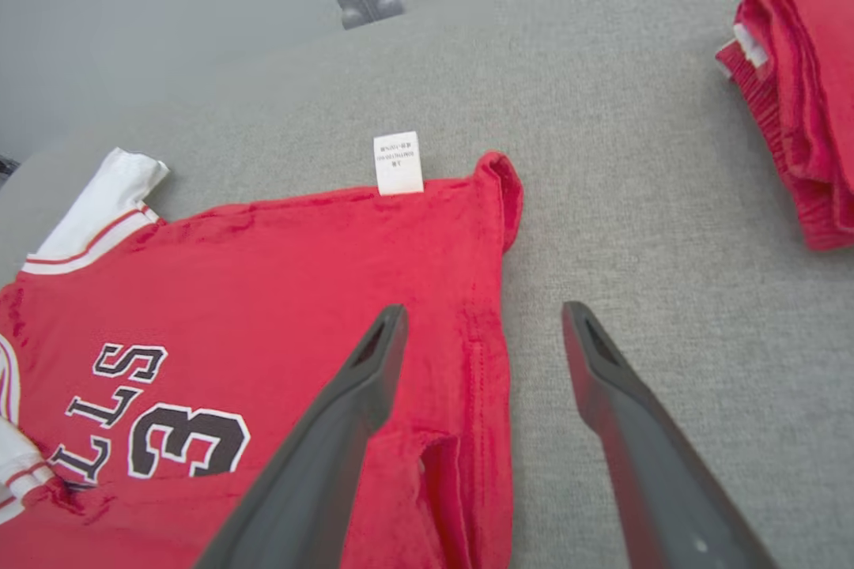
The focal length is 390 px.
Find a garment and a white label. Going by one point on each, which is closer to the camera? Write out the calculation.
Garment: at (853, 73), depth ≈ 13.7 cm
White label: at (396, 147), depth ≈ 22.5 cm
Comparison: 13.7 < 22.5
Closer: garment
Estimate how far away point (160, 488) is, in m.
0.198
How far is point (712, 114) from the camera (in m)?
0.204
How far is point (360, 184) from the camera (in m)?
0.249
